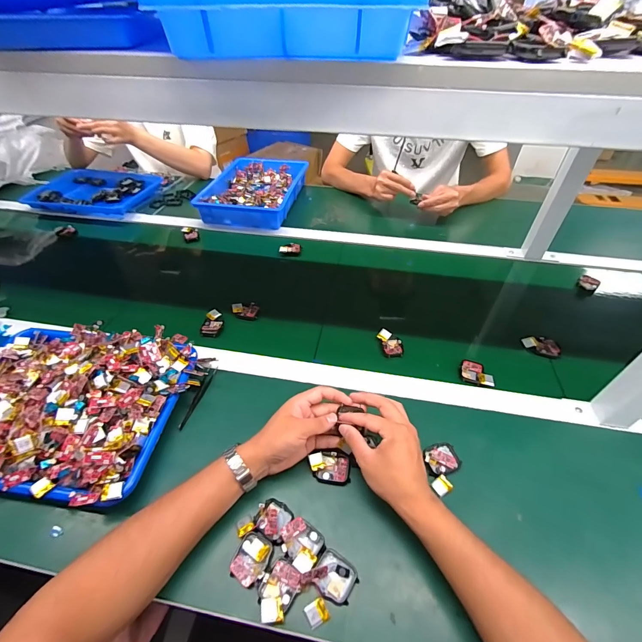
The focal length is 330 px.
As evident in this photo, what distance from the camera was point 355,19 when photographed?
10.06 inches

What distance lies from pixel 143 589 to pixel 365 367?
1.306 ft

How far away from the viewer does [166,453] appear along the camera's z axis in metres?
0.47

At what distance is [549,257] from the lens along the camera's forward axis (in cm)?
78.6

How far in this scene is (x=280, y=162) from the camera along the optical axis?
3.493 feet

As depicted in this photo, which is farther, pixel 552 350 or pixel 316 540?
pixel 552 350

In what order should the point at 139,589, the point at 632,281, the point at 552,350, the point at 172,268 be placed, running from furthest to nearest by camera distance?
the point at 172,268
the point at 632,281
the point at 552,350
the point at 139,589

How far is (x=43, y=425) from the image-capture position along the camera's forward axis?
41.6 centimetres

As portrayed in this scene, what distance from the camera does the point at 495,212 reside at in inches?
40.48

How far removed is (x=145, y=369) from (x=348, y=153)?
896 mm

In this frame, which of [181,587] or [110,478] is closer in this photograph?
[181,587]

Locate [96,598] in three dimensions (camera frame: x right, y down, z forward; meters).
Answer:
(-0.206, 0.255, 0.306)

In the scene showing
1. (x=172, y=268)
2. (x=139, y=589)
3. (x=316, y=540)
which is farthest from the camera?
(x=172, y=268)

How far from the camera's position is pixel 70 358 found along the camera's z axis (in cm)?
49.6

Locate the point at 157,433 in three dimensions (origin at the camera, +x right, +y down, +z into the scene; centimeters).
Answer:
(-22.3, 15.4, 45.5)

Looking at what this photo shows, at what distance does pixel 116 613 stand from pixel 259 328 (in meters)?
0.42

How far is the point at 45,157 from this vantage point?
107.3 centimetres

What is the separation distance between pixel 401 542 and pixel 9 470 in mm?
476

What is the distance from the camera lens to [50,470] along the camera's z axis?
0.41 m

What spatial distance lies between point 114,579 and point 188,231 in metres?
0.72

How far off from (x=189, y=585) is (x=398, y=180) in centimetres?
88.4

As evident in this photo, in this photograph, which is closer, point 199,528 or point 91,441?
point 199,528

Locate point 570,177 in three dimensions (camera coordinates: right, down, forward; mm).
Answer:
(485, -280, 650)
